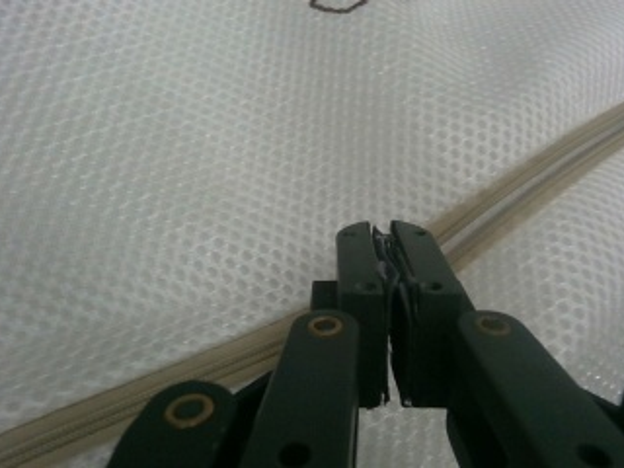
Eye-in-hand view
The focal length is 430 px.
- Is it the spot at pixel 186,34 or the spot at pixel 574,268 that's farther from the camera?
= spot at pixel 186,34
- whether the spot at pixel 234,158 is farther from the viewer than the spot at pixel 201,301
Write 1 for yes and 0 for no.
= 1
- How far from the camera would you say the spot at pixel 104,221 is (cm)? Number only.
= 12.1
